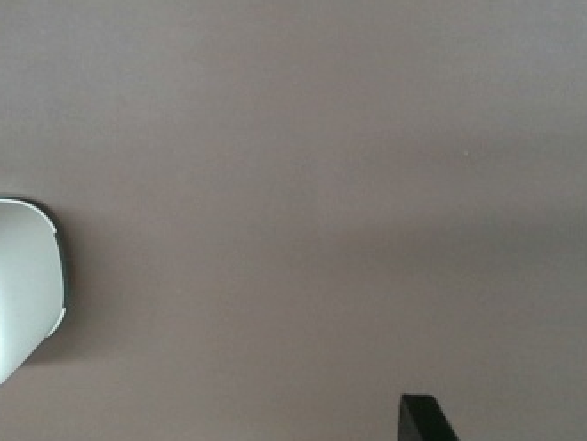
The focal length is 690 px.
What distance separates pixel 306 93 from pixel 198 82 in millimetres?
96

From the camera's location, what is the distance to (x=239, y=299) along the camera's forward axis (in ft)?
2.089

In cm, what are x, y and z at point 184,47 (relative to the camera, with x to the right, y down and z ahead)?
(-9.6, -15.3, 59.3)

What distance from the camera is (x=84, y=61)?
590 millimetres

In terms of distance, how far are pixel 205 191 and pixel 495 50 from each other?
284 millimetres

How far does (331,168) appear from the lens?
620 millimetres

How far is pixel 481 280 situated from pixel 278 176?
0.208m

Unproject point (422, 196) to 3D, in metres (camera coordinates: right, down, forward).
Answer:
(0.115, -0.022, 0.629)

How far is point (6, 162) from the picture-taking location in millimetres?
602

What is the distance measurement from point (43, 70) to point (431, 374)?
17.67 inches

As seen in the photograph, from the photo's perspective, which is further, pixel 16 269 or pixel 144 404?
pixel 144 404

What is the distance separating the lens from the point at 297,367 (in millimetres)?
651

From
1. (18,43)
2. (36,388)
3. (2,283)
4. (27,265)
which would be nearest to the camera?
(2,283)

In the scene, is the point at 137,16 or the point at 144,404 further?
the point at 144,404

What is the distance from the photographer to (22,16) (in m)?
0.580

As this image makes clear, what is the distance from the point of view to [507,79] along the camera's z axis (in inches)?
24.22

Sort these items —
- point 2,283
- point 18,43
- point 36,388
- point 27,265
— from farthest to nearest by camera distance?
1. point 36,388
2. point 18,43
3. point 27,265
4. point 2,283

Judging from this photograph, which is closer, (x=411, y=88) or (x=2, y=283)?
(x=2, y=283)

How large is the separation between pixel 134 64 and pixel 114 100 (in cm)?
3.6

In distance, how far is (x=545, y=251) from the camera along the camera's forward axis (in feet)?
2.116

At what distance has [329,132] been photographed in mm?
614

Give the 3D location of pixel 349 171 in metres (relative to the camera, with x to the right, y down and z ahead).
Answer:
(0.049, -0.044, 0.622)

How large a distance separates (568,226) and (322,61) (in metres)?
0.267
